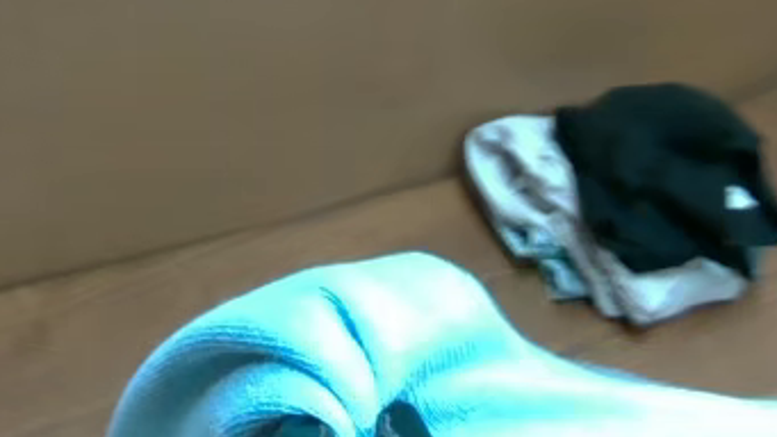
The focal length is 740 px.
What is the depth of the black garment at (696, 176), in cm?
73.2
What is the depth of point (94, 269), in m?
0.789
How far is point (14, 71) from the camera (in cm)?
57.9
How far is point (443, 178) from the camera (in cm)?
91.6
